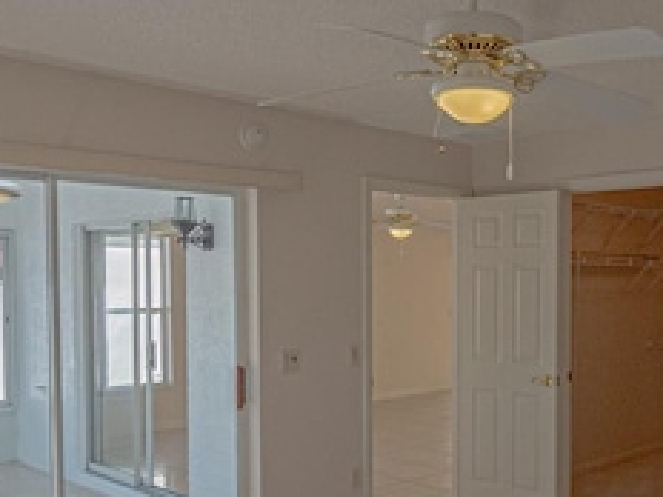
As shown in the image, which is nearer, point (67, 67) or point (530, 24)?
point (530, 24)

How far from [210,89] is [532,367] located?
7.90 ft

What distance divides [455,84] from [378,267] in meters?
8.44

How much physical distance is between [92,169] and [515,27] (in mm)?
2300

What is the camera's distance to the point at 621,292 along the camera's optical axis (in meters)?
6.82

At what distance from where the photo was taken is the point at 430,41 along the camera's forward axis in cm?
225

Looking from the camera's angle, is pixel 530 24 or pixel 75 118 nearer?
pixel 530 24

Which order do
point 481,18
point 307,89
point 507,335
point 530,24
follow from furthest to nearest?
point 507,335, point 307,89, point 530,24, point 481,18

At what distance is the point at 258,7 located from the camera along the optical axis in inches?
118

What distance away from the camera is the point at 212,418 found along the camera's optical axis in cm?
476

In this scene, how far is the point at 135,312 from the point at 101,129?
143cm

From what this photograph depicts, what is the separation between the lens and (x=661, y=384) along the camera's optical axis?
7065 millimetres

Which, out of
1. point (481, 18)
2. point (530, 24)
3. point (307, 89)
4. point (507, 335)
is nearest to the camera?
point (481, 18)

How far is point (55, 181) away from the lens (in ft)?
13.3

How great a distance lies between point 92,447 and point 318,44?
3238 millimetres

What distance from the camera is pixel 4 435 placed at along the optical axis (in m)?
4.78

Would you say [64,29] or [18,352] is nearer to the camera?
[64,29]

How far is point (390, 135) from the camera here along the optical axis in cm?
506

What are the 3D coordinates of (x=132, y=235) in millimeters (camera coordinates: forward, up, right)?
(5039, 54, -1064)

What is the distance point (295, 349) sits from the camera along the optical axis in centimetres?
462

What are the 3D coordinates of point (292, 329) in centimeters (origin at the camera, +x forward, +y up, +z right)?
(461, -45, -17)

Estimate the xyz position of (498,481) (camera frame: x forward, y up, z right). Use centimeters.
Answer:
(508, -150, 108)

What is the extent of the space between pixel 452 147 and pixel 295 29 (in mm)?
2379
